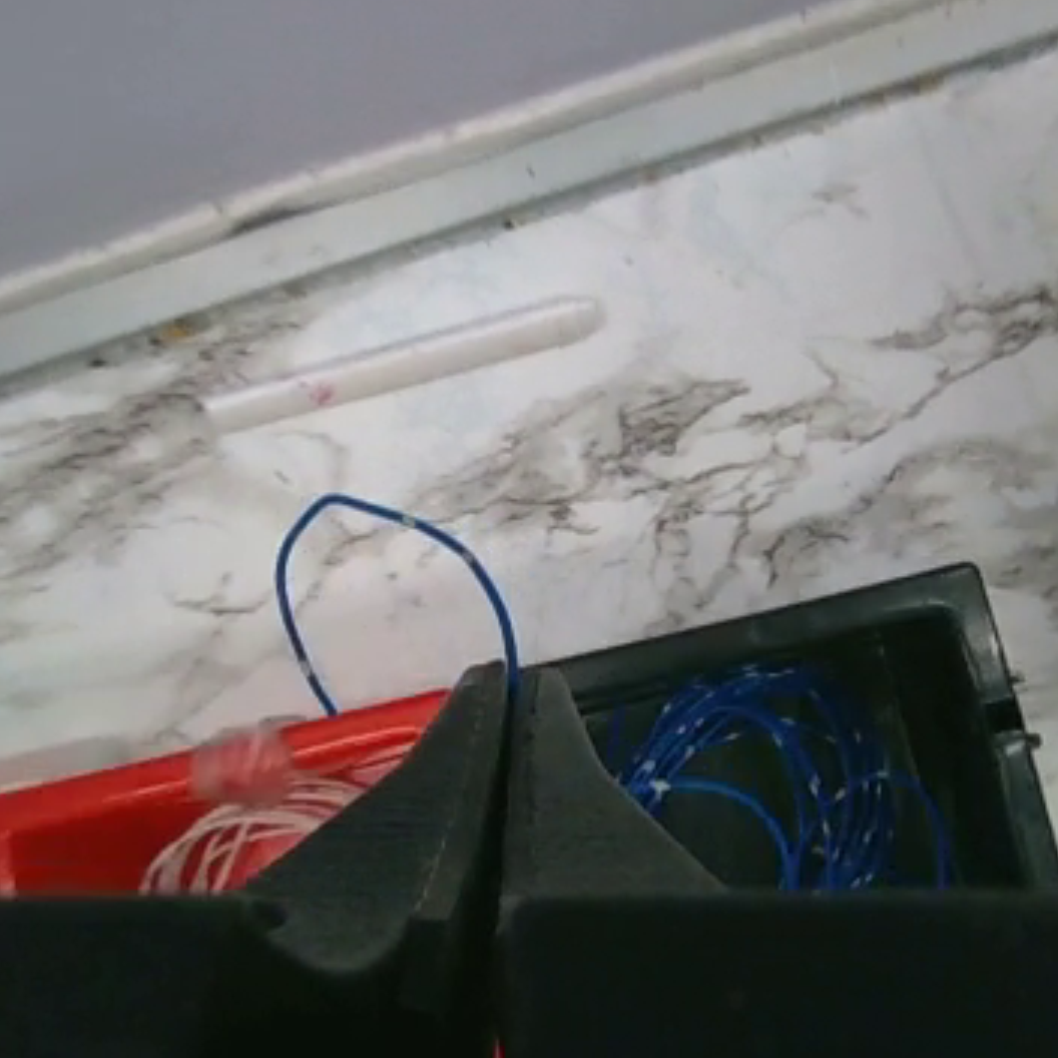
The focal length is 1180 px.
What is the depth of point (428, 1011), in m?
0.043
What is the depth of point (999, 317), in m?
0.351
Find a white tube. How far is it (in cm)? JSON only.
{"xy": [563, 320], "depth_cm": 35.9}
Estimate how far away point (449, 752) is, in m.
0.111
